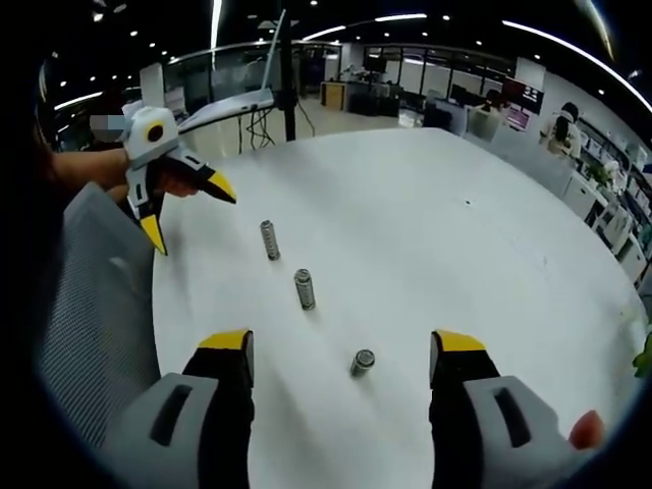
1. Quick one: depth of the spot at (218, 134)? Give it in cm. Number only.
276.9
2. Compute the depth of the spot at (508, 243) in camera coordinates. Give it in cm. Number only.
31.2
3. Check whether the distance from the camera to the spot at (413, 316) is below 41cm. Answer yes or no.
yes
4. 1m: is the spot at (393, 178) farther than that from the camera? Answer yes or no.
no
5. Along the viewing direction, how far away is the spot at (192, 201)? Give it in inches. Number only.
15.2
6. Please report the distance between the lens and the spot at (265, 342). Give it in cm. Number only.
19.5
